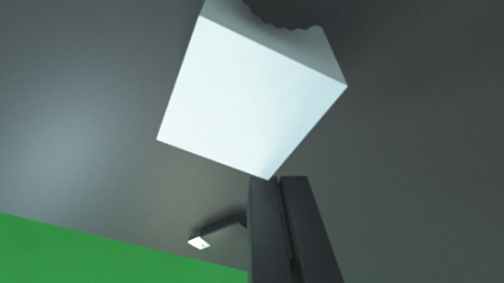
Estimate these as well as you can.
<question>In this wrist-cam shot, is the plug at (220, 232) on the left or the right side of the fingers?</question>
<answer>left</answer>
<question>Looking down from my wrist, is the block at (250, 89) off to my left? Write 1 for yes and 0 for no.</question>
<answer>1</answer>
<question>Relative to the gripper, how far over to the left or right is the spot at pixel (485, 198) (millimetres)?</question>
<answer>113 millimetres to the right</answer>
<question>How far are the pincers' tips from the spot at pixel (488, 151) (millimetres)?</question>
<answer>approx. 98 millimetres</answer>
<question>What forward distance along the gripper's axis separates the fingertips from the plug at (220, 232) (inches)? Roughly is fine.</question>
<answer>approx. 1 inch</answer>
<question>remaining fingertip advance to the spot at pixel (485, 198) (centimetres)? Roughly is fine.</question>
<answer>approx. 2 centimetres</answer>
